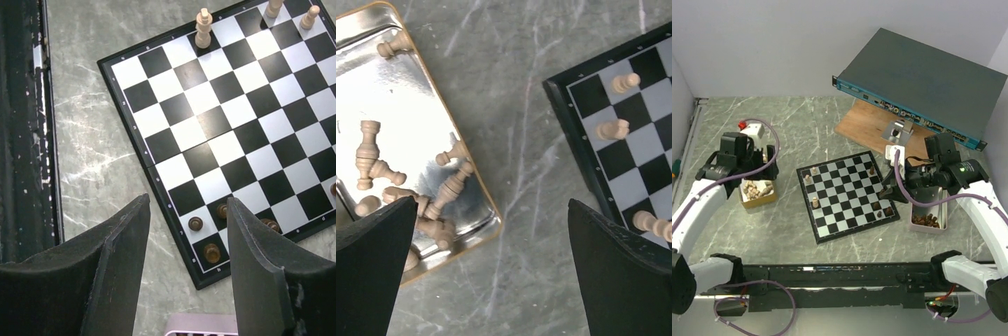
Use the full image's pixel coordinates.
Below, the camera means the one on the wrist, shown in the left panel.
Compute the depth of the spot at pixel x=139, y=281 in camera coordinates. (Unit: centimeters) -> 12.4cm
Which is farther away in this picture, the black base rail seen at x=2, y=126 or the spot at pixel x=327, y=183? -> the black base rail seen at x=2, y=126
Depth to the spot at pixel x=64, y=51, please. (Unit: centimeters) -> 38.8cm
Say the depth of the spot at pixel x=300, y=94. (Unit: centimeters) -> 33.8cm
